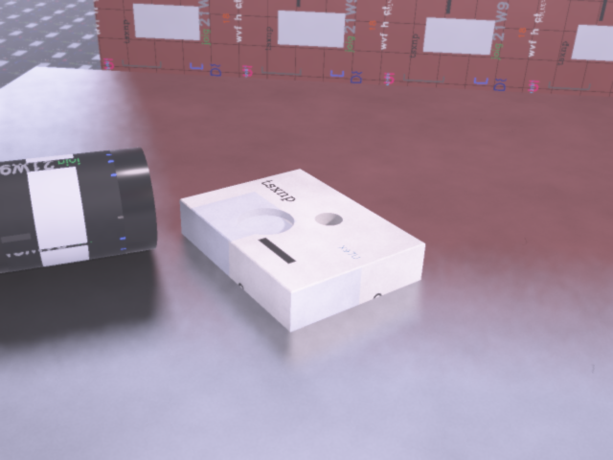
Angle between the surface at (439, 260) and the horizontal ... 0°
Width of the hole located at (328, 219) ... 1.4 centimeters
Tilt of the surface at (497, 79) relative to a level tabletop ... 90°
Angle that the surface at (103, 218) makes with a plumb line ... 10°
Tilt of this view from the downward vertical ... 62°
